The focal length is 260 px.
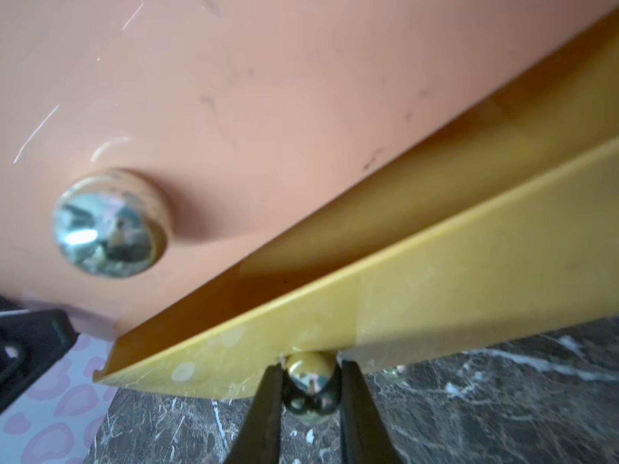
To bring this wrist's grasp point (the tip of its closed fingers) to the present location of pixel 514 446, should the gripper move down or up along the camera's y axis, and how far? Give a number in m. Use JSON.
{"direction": "down", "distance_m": 0.064}

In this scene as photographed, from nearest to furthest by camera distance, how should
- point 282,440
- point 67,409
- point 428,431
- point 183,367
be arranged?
point 183,367, point 428,431, point 282,440, point 67,409

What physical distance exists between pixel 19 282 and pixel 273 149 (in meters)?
0.104

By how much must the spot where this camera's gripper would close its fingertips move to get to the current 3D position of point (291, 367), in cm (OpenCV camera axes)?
(-0.5, -0.7, -0.5)

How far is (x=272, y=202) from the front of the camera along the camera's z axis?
0.065m

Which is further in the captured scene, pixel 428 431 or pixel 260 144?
pixel 428 431

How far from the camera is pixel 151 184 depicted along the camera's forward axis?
0.059 m

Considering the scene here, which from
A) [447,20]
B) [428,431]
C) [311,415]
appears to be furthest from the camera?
[428,431]

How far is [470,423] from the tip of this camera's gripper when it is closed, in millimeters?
140

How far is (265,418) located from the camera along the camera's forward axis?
6.8 centimetres

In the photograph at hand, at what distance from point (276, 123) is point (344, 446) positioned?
0.277 feet

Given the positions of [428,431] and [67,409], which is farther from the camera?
[67,409]

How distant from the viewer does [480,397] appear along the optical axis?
0.169m

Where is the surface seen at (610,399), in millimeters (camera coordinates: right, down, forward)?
(155, 80, 137)

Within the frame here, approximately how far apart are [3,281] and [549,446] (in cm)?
25.9

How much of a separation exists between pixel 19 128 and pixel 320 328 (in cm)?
8.2

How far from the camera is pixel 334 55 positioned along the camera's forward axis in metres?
0.044

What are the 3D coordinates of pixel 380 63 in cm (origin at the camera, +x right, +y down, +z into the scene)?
(1.2, -2.7, 4.5)

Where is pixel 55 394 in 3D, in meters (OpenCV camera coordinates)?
(-0.491, 0.294, 0.489)

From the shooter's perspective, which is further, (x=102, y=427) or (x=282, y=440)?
(x=102, y=427)

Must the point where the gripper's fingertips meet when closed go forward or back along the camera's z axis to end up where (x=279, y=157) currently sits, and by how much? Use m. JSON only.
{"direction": "back", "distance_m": 0.039}

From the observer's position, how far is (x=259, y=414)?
69 mm

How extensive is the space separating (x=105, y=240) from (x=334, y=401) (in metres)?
0.078

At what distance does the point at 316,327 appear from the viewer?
0.079 metres

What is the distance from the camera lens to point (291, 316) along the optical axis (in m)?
0.073

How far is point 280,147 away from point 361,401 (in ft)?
0.223

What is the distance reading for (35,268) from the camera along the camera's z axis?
83 mm
